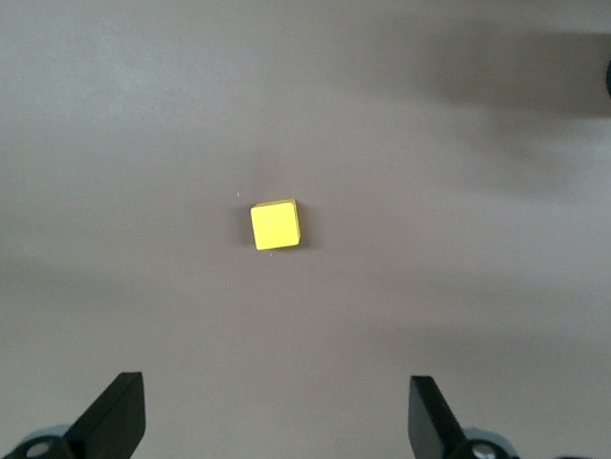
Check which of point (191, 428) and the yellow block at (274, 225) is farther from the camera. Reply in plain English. Looking at point (191, 428) and the yellow block at (274, 225), the one further back is point (191, 428).
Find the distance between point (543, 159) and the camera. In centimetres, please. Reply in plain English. The estimated depth of point (543, 159) from the camera is 54 centimetres.
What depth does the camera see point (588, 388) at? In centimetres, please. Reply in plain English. Point (588, 388) sits 59 centimetres from the camera.
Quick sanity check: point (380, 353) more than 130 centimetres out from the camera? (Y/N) N
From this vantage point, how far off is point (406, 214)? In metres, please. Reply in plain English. Point (406, 214) lies at roughly 0.56 metres from the camera.
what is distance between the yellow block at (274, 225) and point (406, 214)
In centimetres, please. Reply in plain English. From the yellow block at (274, 225) to point (406, 214) it is 17 centimetres.
